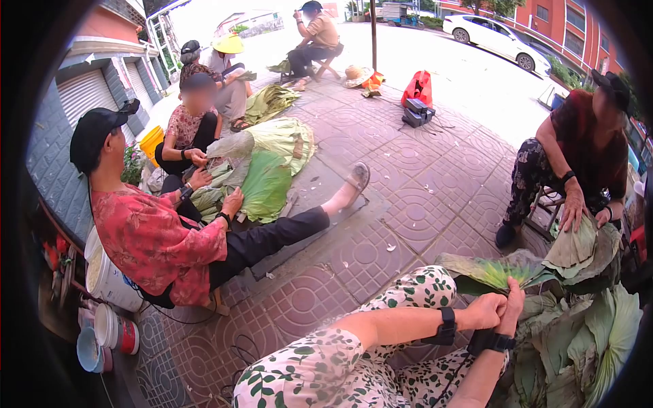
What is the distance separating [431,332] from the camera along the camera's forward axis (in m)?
0.305

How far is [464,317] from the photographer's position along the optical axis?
0.298m

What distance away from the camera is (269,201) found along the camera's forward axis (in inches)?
31.41

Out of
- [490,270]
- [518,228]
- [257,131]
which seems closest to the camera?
[490,270]

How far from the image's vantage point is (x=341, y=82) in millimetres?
2057

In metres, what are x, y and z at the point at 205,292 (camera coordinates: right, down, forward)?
(-0.474, 0.275, 0.578)

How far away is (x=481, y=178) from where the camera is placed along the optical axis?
1.100m

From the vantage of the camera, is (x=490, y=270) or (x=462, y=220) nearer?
(x=490, y=270)

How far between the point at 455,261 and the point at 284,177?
0.700 metres

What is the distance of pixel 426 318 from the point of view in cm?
31.3

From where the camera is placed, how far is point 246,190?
0.826 metres

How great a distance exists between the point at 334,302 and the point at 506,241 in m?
0.922

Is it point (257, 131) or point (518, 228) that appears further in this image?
point (257, 131)

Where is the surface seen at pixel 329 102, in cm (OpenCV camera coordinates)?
(-12.0, -104.6, 176.8)

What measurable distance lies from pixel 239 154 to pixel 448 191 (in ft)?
3.559

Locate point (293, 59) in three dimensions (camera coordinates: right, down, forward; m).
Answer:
(-0.585, -1.861, 1.977)

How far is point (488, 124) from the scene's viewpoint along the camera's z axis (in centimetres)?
154.1

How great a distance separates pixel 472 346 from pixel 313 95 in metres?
2.225

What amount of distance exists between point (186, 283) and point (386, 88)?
2337 mm

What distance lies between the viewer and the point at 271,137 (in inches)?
44.09

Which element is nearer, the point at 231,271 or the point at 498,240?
the point at 231,271

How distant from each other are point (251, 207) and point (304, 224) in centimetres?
21.9

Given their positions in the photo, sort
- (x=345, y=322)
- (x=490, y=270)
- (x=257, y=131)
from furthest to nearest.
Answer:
(x=257, y=131)
(x=490, y=270)
(x=345, y=322)
